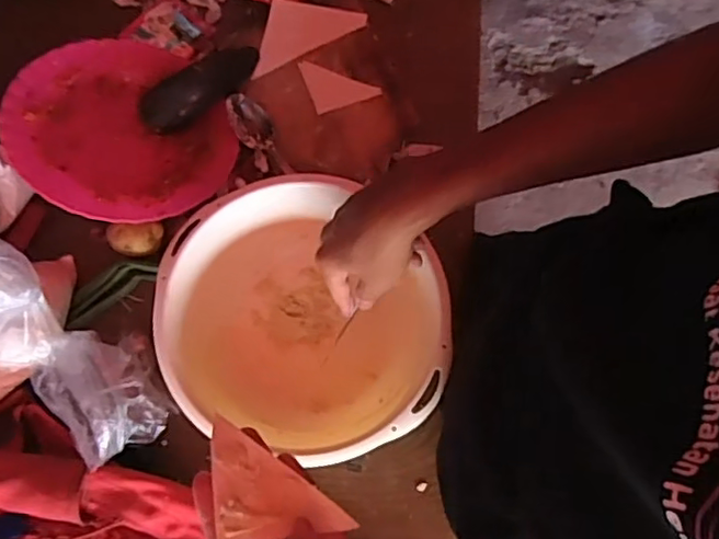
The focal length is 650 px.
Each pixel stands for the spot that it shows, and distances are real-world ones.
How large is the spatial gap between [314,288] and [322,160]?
136 mm

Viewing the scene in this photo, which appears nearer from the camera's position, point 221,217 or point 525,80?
point 221,217

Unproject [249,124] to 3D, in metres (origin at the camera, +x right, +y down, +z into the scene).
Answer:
(-0.114, -0.151, 0.680)

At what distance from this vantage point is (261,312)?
0.655m

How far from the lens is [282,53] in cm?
71.9

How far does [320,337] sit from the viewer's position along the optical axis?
25.34 inches

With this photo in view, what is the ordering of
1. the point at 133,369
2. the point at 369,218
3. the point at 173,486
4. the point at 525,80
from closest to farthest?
the point at 369,218, the point at 173,486, the point at 133,369, the point at 525,80

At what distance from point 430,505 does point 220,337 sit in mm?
256

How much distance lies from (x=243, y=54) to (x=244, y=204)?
0.198m

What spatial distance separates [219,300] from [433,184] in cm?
29.8

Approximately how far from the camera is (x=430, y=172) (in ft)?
1.458

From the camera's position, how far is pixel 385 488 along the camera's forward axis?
61.6 centimetres

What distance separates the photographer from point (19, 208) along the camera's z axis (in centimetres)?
66.0

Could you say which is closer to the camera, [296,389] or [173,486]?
[173,486]

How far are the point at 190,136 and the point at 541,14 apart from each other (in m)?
1.248

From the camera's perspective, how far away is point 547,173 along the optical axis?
17.09 inches

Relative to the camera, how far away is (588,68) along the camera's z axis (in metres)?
1.600

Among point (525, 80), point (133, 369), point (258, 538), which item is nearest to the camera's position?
point (258, 538)

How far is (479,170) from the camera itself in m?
0.433

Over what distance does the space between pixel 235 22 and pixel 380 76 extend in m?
0.175

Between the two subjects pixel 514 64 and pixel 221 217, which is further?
pixel 514 64

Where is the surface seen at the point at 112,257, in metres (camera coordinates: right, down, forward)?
(-0.255, -0.012, 0.677)

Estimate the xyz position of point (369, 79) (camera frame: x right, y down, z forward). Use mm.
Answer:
(11, -207, 713)
